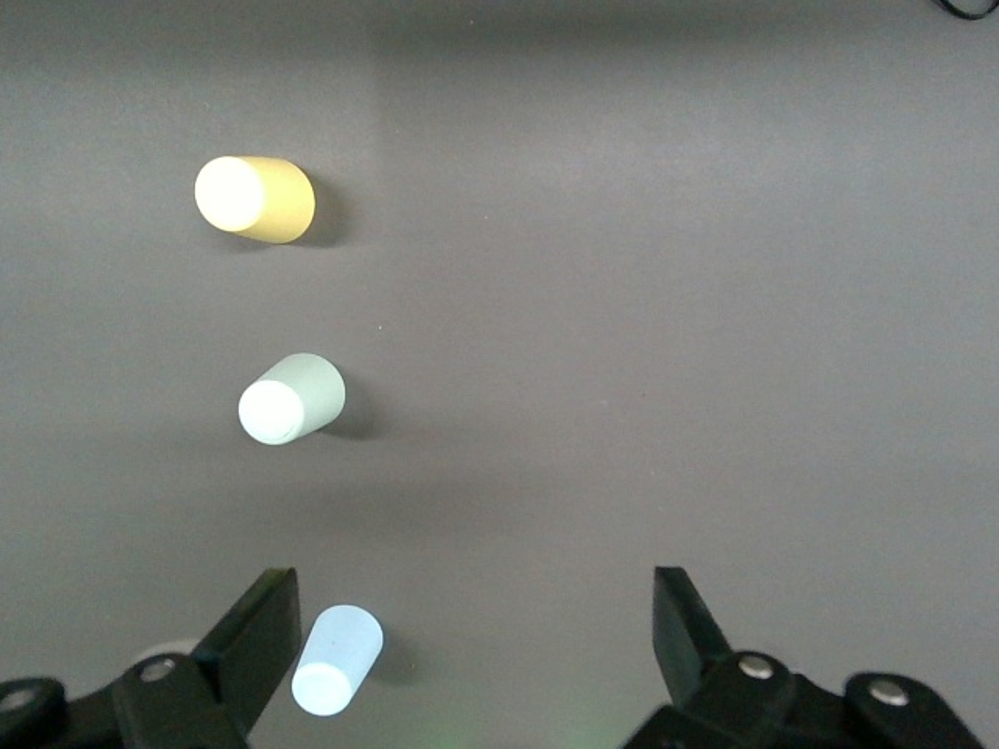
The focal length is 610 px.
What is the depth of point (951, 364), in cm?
55.3
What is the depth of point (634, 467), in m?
0.59
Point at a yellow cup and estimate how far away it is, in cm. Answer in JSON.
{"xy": [252, 195], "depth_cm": 46.8}
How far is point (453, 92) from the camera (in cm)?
52.3
